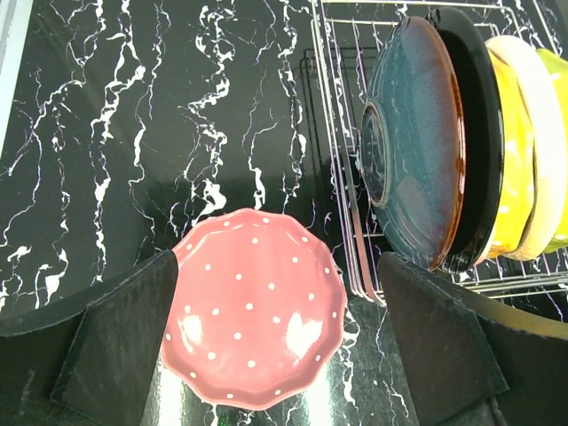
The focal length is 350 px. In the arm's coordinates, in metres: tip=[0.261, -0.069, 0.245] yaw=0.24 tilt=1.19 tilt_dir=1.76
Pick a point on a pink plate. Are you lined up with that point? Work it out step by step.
Pink plate: at (255, 326)
Where the gripper would land if lowered straight down: (256, 302)
Gap right in the image ≈ 0.000 m
Gap up in the image ≈ -0.025 m
Image right, in the arm's axes = (cos(yaw), sin(yaw)) = (cos(0.24), sin(0.24)) = (0.971, 0.238)
Image up, in the arm's axes = (-sin(yaw), cos(yaw)) = (-0.238, 0.971)
Move = gap right × image right + gap up × image up = 0.000 × (0.971, 0.238) + (-0.025) × (-0.238, 0.971) = (0.006, -0.024) m
New position = tip + move = (0.261, -0.069) + (0.006, -0.024) = (0.267, -0.093) m
Distance to move = √(0.006² + (-0.024)²) = 0.025 m
Lined up (within 0.02 m)? 0.025 ≥ 0.02, so no
